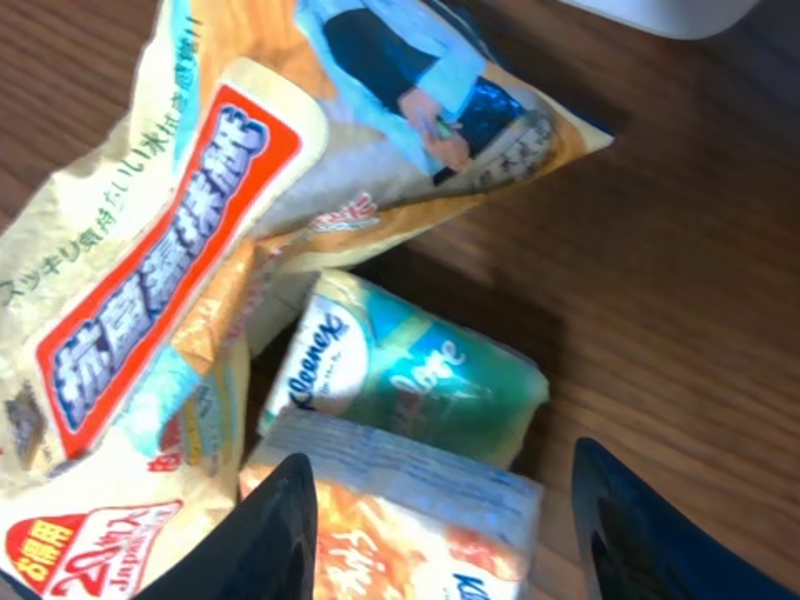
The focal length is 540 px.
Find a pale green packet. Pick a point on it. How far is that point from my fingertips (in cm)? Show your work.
Where the fingertips would meet: at (428, 496), depth ~ 9.5 cm
Pale green packet: at (392, 369), depth ~ 15.4 cm
Ahead = object depth - fingertip depth = 15.4 - 9.5 = 5.9 cm
Right of the fingertips ~ -1.0 cm
Down from the fingertips ~ -1.5 cm
Distance = sqrt(ahead**2 + right**2 + down**2) = sqrt(5.9**2 + (-1.0)**2 + (-1.5)**2) = 6.2 cm
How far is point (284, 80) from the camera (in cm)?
11.4
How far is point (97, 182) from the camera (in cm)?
15.3
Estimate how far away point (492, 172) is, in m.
0.131
